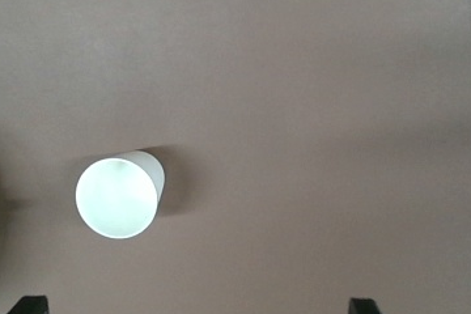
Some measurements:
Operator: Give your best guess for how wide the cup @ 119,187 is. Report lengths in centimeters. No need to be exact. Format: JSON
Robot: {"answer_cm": 8}
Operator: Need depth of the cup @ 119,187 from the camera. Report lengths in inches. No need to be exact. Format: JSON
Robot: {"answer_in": 18}
